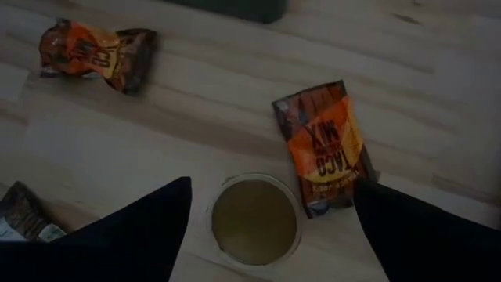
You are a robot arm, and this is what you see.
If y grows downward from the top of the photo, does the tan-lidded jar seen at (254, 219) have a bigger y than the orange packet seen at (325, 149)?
yes
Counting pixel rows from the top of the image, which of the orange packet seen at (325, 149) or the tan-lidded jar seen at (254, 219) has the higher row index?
the tan-lidded jar
